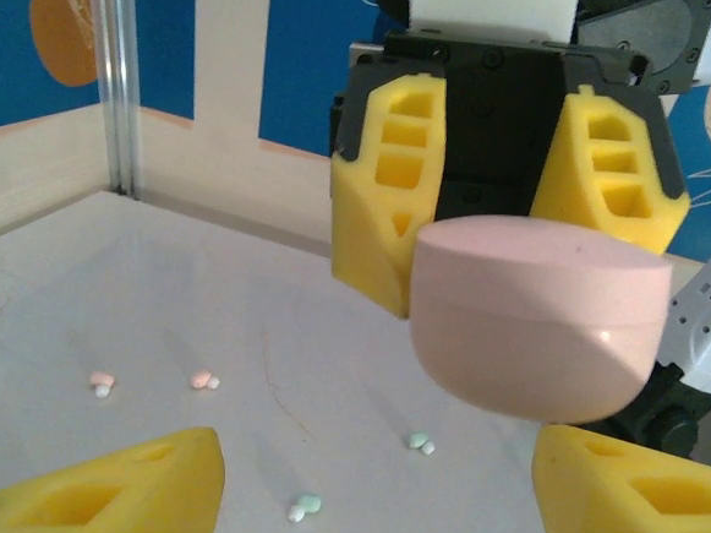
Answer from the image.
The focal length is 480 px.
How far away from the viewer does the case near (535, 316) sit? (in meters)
Somewhere near 0.071 meters.

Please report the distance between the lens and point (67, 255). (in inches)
It's about 24.5 inches away.

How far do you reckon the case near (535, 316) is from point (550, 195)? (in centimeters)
About 6.8 centimeters.

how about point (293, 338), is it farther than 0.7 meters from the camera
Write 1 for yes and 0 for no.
0

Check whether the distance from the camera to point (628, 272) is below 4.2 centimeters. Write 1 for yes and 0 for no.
0

